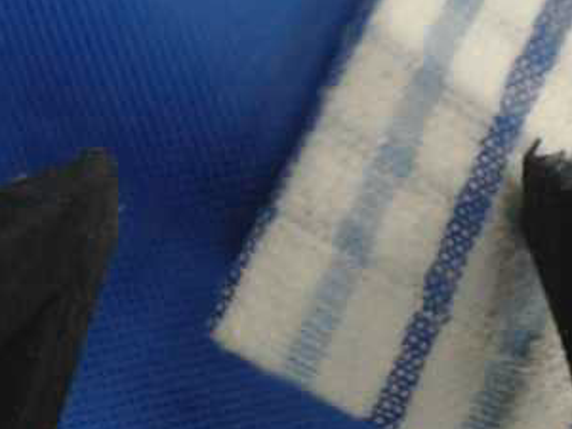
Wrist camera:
Input: Work out how far pixel 298,340 is from the camera's viewpoint. (in cm) Roughly is fine.
Output: 17
Input: Give me the depth of pixel 477,208. (in cm) Roughly is fine.
Output: 17
Input: What's the range from the camera to pixel 309,102, in cm? Roughly is fine.
Output: 17
